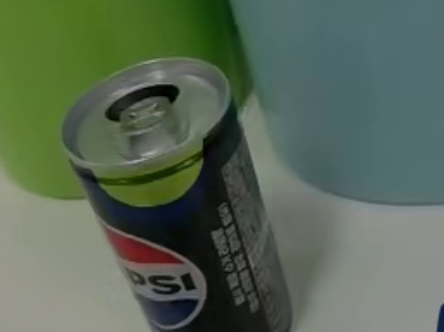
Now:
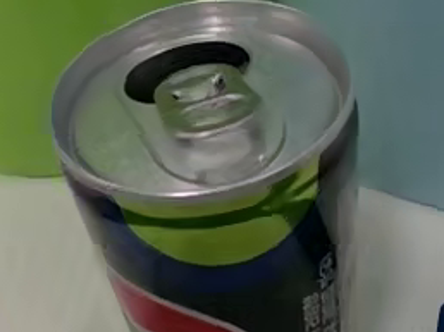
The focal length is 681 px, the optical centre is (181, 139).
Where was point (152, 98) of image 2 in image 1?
[118, 118]
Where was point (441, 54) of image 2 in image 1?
[344, 87]
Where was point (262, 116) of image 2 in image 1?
[176, 120]
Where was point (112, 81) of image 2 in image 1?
[99, 112]
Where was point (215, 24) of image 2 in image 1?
[159, 74]
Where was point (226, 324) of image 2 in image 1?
[166, 249]
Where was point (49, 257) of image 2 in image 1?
[86, 253]
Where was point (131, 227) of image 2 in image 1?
[103, 186]
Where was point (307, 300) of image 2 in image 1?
[214, 233]
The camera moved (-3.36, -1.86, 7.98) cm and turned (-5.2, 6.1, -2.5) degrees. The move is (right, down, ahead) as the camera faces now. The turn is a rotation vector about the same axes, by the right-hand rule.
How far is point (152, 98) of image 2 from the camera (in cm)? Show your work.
Match in image 1: (118, 118)
Lens distortion: small
With the camera's turn undone = (118, 118) rotated by (5.2, -6.1, 2.5) degrees = (45, 51)
Shift in x = 45 - 152 = -107 px
Pixels from centre = 45 - 181 = -136 px
Depth = (focal length * move right - pixels from centre * move ahead) / shift = (681 * (-3.36) - (-136) * 7.98) / (-107) = (-2288.16 - (-1085.28)) / (-107) = -1202.88 / (-107) = 11.2 cm
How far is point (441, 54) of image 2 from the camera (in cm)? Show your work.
Match in image 1: (344, 87)
Lens distortion: small
With the camera's turn undone = (344, 87) rotated by (5.2, -6.1, 2.5) degrees = (274, 31)
Shift in x = 274 - 441 = -167 px
Pixels from centre = 274 - 181 = 93 px
Depth = (focal length * move right - pixels from centre * move ahead) / shift = (681 * (-3.36) - 93 * 7.98) / (-167) = (-2288.16 - 742.14) / (-167) = -3030.3 / (-167) = 18.1 cm
